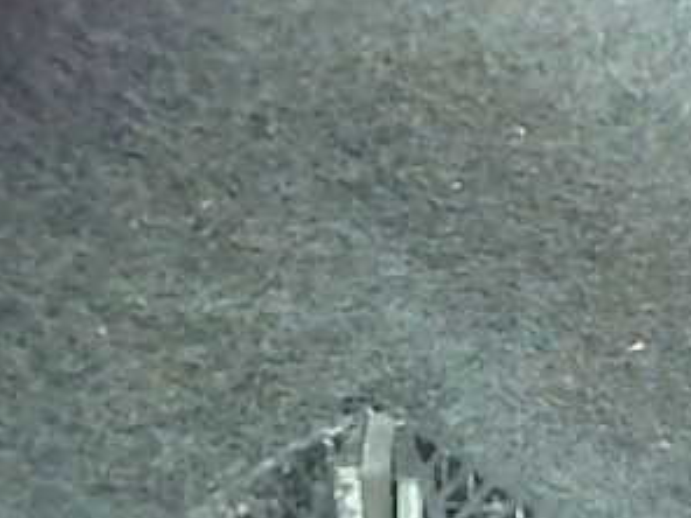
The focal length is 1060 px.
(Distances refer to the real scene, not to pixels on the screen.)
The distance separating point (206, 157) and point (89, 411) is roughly 3.5cm.
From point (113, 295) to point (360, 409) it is 3.5cm.
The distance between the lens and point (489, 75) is 13.6cm.
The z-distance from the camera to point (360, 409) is 13.7cm.
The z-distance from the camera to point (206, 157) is 13.6cm.
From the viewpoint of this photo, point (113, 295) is 13.7cm away.
